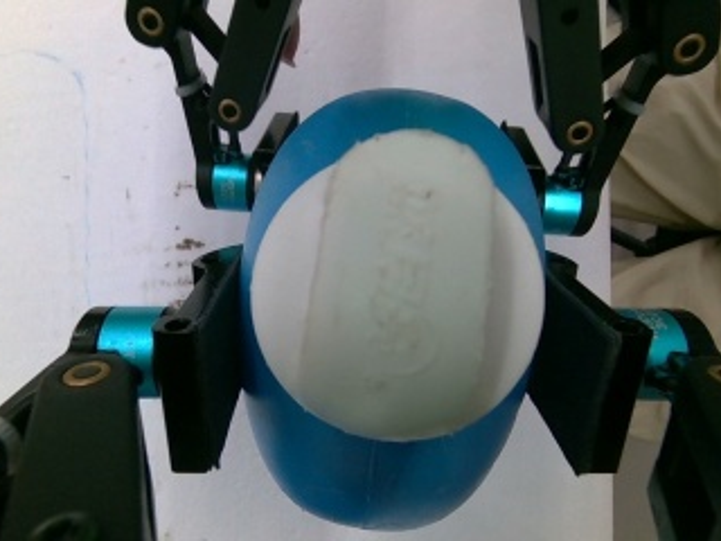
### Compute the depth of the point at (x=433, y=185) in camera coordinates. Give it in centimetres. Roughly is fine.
7 cm

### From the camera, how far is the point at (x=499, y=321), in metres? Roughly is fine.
0.07 m

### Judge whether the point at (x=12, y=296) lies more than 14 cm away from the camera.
yep

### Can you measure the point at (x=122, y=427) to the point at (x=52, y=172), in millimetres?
281 mm

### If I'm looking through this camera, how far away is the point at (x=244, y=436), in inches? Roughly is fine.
11 in

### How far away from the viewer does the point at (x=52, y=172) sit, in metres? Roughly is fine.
0.28 m

